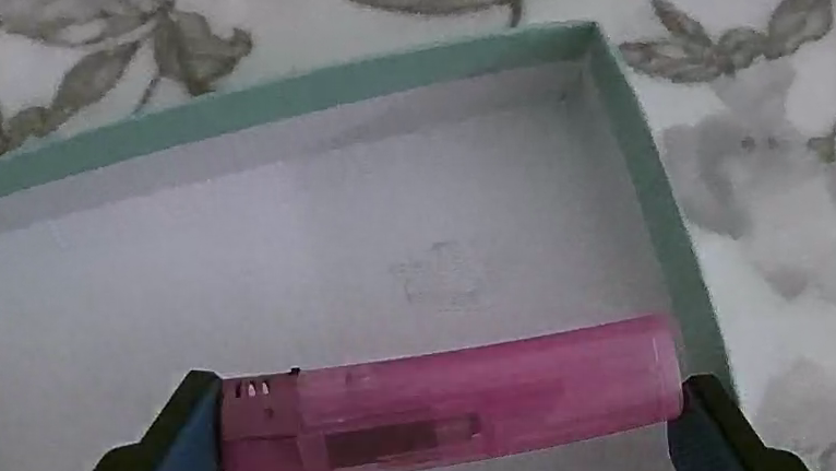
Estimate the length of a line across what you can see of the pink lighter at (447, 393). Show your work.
True span ≈ 1.9 cm
Edges: (441, 353), (458, 464)
Span in pixels = √((458 − 441)² + (464 − 353)²) = 112 px
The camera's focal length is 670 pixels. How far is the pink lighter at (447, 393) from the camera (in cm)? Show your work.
Distance from the camera = focal length × true span ÷ span in pixels = 670 × 1.9 ÷ 112 = 11.4 cm
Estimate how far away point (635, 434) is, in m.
0.137
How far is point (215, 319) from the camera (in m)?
0.153
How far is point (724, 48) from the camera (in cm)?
17.5
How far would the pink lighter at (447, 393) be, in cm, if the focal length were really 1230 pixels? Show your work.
Distance from the camera = focal length × true span ÷ span in pixels = 1230 × 1.9 ÷ 112 = 20.9 cm
